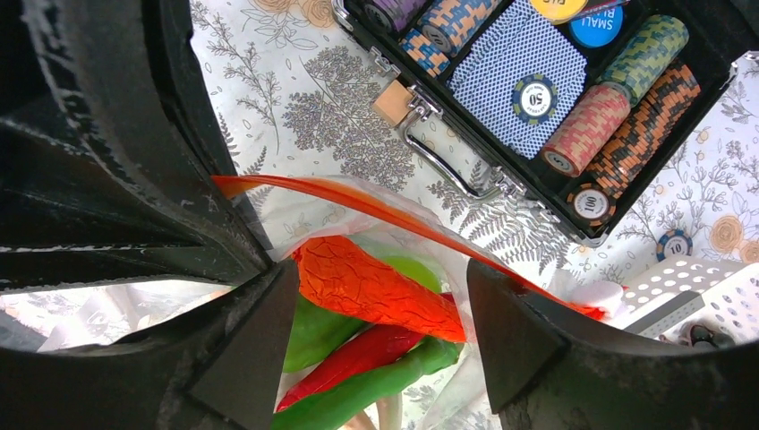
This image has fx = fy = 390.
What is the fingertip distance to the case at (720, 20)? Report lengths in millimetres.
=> ~380 millimetres
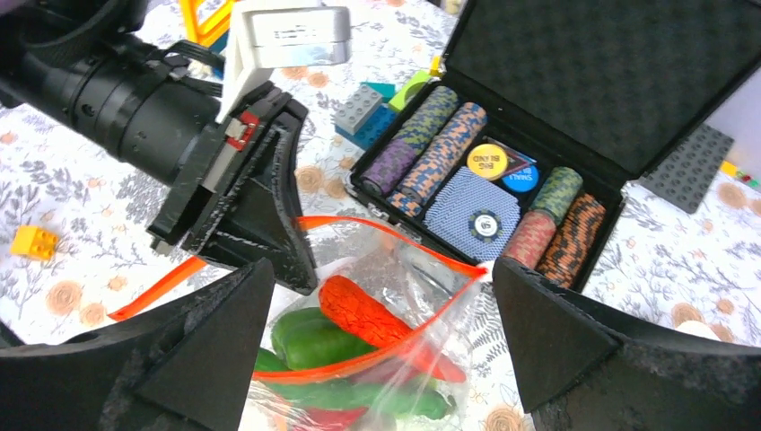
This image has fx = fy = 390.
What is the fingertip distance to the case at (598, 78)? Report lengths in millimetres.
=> ~432 millimetres
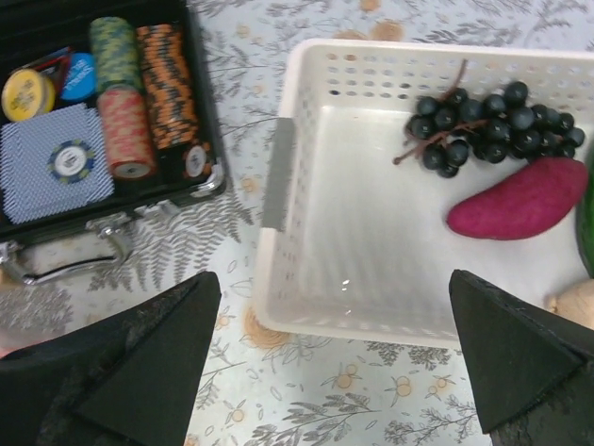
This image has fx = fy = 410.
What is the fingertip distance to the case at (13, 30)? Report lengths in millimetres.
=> ~434 millimetres
